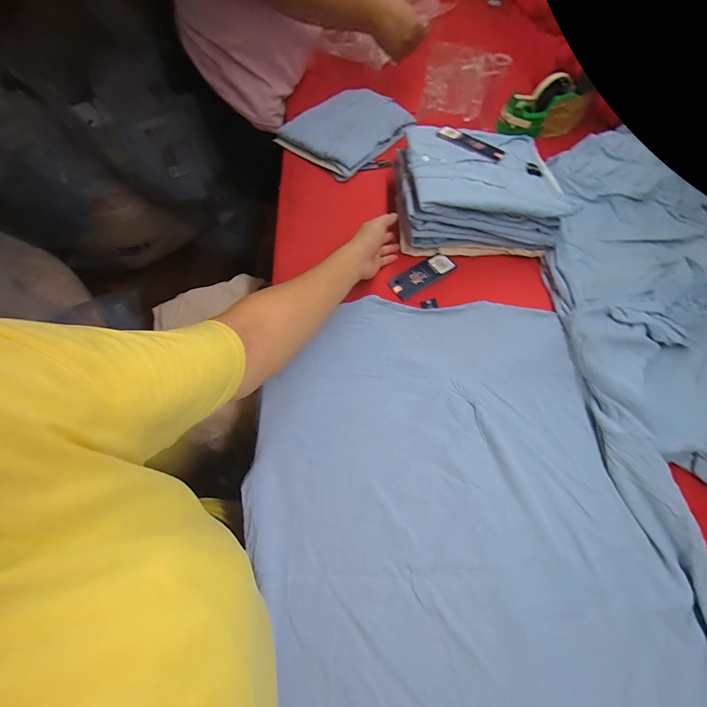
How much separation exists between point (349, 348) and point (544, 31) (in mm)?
981

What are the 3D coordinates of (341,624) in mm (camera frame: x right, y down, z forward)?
(-12, 291, 355)

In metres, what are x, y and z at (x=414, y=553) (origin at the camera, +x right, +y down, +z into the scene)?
(0.071, 0.231, 0.382)

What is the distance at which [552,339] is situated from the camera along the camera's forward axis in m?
0.505

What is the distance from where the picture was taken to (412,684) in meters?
0.330

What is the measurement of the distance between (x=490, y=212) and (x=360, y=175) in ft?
0.956

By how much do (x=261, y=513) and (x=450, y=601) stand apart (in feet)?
0.766

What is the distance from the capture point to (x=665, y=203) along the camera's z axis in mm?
607

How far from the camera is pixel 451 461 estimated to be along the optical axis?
43.0 centimetres

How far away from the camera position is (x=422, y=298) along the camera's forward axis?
21.53 inches

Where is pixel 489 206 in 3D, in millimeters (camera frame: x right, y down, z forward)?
(207, -224, 505)

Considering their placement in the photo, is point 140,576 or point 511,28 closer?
point 140,576

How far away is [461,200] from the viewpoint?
50.0cm

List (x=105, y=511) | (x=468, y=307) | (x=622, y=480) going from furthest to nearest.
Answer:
(x=468, y=307)
(x=622, y=480)
(x=105, y=511)

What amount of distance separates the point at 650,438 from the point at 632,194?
0.467 metres

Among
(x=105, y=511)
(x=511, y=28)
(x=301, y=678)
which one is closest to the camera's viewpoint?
(x=105, y=511)

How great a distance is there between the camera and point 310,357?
488 mm

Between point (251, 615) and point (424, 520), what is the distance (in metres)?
0.224

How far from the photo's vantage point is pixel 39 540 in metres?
0.128

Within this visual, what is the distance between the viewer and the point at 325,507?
40.5 centimetres

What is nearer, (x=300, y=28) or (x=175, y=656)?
(x=175, y=656)

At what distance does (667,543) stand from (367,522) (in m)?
0.346

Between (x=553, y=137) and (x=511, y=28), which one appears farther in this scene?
(x=511, y=28)
